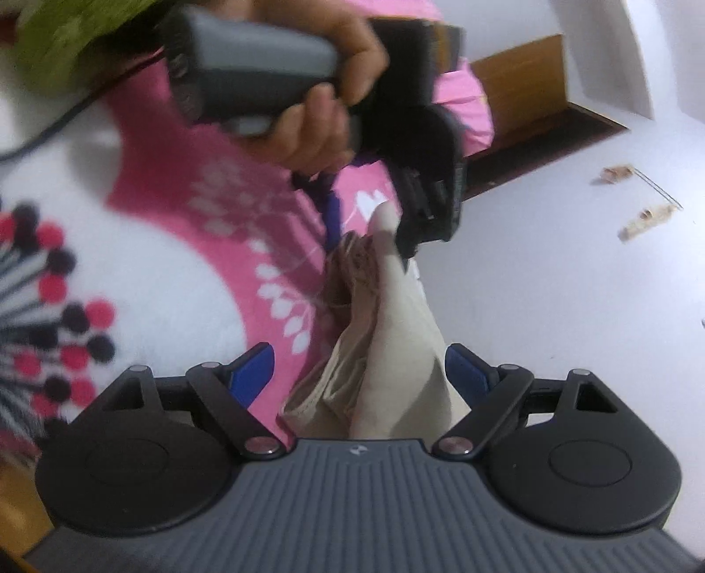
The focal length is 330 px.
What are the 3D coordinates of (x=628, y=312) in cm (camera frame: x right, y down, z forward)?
(101.8, 13.0, 92.4)

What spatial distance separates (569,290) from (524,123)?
6.726ft

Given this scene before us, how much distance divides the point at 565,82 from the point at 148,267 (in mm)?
3282

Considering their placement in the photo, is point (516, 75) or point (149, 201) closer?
point (149, 201)

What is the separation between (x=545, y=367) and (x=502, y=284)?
1.578ft

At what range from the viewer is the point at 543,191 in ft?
5.55

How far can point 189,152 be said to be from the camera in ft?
0.41

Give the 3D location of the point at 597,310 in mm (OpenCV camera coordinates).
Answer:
(922, 125, 1018)

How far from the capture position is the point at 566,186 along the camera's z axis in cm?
162.7

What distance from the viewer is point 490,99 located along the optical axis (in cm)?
233.1

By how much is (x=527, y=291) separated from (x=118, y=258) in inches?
56.61

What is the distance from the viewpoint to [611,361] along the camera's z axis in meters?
0.86

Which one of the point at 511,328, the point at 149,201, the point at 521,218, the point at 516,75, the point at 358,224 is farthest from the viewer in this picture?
the point at 516,75

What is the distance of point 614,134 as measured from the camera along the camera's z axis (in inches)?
68.42

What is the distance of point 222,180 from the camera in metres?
0.14

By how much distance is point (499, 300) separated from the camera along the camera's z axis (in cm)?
132.3

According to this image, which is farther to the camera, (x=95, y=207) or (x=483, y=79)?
(x=483, y=79)

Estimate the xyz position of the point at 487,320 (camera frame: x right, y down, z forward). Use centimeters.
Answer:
(53.8, 17.7, 128.6)

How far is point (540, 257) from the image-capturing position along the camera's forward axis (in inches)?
53.66

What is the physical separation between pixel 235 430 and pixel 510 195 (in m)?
2.08

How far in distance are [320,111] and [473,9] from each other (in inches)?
121.38

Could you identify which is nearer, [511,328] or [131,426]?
[131,426]

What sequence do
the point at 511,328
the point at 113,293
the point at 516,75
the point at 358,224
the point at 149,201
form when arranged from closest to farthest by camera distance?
1. the point at 113,293
2. the point at 149,201
3. the point at 358,224
4. the point at 511,328
5. the point at 516,75
